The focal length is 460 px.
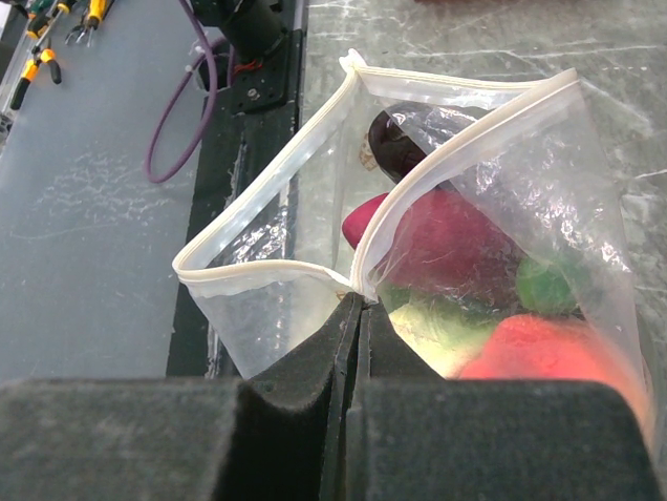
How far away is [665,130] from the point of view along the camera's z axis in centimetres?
32.5

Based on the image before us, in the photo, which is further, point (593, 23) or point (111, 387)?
point (593, 23)

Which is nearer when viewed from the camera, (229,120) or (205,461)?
(205,461)

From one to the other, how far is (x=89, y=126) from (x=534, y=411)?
74.0cm

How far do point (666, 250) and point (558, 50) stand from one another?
210 mm

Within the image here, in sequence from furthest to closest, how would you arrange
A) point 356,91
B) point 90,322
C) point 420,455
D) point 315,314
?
point 90,322 > point 356,91 > point 315,314 > point 420,455

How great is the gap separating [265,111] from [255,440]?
0.516 m

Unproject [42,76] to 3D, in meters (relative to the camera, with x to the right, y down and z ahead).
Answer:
(-0.467, -0.282, 0.777)

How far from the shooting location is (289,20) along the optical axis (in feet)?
1.830

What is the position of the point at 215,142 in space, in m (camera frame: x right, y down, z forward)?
(-0.132, -0.123, 0.531)

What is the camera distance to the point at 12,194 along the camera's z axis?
670 mm

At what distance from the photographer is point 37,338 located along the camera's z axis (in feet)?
1.726

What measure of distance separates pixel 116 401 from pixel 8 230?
2.390 ft

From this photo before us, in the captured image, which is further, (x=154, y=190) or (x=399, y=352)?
(x=154, y=190)

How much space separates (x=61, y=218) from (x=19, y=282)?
0.287ft

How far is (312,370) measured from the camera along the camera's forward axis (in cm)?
8.6

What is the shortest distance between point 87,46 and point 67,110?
0.130 metres

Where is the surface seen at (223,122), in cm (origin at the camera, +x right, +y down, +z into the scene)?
(-12.5, -14.8, 54.1)

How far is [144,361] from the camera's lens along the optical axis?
0.448 meters

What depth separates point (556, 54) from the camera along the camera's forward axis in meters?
0.393

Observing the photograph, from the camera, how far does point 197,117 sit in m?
0.566

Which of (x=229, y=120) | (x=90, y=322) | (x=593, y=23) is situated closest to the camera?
(x=593, y=23)

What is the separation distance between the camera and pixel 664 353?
27.2 cm
